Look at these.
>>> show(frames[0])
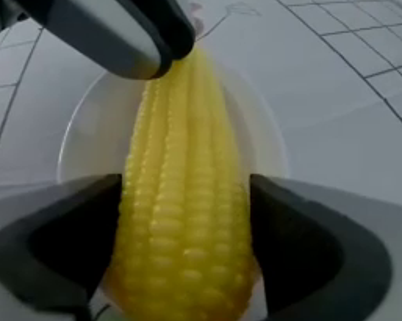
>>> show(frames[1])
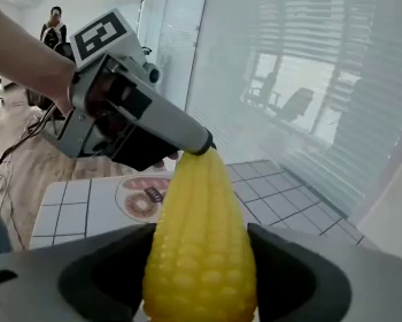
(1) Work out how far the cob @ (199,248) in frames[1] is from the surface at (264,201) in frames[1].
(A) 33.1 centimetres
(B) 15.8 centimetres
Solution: A
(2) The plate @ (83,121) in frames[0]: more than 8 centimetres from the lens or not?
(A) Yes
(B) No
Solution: A
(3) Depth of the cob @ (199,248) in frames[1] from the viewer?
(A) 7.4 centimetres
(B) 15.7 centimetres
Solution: A
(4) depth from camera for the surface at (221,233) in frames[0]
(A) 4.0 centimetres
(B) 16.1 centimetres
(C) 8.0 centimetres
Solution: C
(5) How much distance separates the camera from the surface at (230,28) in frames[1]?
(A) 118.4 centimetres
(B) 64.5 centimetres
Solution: B
